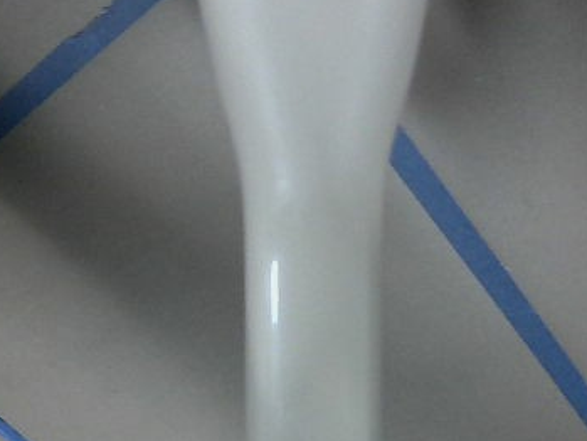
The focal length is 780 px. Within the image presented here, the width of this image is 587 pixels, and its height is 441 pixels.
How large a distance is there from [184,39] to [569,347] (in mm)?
168

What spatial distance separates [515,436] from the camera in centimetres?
30.5

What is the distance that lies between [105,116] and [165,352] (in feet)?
0.34

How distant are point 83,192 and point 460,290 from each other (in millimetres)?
137

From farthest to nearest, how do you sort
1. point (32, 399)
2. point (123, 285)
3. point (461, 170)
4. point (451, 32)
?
point (32, 399) > point (123, 285) > point (461, 170) > point (451, 32)

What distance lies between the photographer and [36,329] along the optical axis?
32.0 centimetres

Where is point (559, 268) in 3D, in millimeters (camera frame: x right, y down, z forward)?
(87, 16, 261)

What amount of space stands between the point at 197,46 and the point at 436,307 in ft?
0.40

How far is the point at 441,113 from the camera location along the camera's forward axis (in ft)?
0.79

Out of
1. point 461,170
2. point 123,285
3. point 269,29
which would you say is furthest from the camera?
point 123,285

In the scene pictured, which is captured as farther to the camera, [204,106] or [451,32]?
[204,106]

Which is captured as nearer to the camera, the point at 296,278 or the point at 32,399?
the point at 296,278

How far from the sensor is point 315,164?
4.84 inches

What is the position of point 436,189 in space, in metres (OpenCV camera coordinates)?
(0.045, -0.010, 0.253)

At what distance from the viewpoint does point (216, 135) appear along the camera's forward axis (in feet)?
0.84

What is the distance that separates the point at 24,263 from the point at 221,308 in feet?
0.26

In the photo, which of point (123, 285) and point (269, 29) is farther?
point (123, 285)

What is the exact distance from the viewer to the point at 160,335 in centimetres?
30.9

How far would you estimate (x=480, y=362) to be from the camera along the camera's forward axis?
0.946 ft

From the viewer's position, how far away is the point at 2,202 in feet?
0.94

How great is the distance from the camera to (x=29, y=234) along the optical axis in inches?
11.53

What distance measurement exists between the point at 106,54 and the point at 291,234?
0.15m

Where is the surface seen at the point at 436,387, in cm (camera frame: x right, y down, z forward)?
(5.5, 6.4, 29.9)
